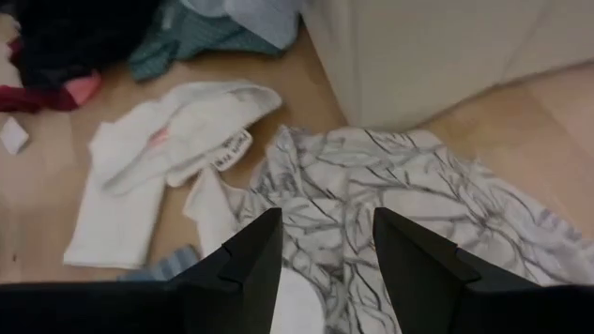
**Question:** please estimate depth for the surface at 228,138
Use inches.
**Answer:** Roughly 12.3 inches.

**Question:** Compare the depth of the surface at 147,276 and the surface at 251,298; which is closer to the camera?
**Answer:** The surface at 251,298.

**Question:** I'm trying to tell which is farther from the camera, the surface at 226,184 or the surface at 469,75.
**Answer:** The surface at 226,184.

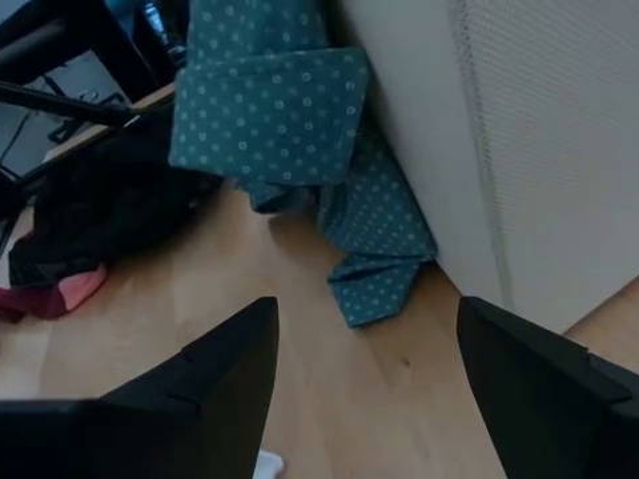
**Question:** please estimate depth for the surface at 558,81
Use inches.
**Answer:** Roughly 4.8 inches.

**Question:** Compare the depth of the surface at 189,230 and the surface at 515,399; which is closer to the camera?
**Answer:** The surface at 515,399.

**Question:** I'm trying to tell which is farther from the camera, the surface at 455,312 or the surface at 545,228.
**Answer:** The surface at 455,312.

